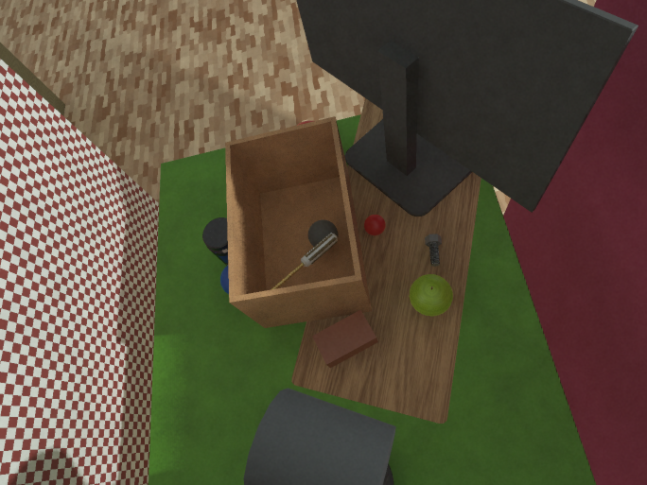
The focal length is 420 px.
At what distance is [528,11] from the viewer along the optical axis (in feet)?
1.39

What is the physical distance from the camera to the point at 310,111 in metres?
1.88

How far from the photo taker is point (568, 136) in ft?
1.62

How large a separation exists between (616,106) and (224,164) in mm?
765

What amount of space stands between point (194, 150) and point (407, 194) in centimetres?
137.5

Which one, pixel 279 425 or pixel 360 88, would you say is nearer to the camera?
pixel 279 425

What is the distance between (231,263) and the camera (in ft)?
2.11

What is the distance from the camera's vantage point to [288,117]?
74.43 inches

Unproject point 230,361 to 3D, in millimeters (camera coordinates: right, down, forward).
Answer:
(-172, 219, 756)

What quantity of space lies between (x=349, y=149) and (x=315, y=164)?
102 millimetres

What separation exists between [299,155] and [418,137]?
0.25 m

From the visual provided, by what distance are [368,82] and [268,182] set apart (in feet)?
0.89

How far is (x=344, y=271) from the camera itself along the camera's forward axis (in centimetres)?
78.3

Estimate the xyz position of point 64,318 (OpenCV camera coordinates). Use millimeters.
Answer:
(-461, 135, 723)

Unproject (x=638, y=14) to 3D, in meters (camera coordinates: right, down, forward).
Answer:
(0.484, -0.350, 0.678)

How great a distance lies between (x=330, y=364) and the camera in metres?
0.69

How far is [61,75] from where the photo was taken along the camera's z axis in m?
2.34

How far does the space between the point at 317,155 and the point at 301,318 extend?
1.005ft

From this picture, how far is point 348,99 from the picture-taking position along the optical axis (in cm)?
186.7
